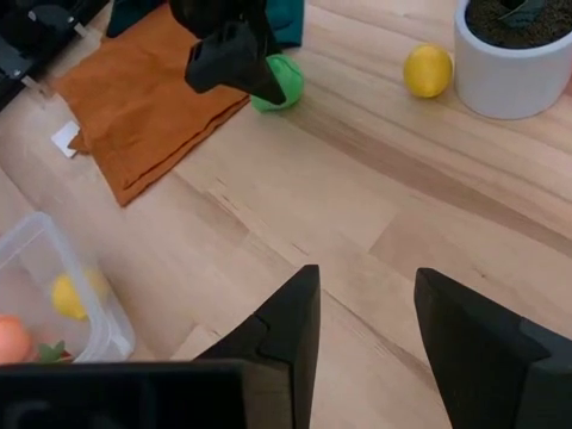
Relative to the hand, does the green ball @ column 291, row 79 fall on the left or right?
Left.
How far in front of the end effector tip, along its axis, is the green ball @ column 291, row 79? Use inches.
12.2 inches.
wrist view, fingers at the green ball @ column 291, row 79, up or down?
Up.
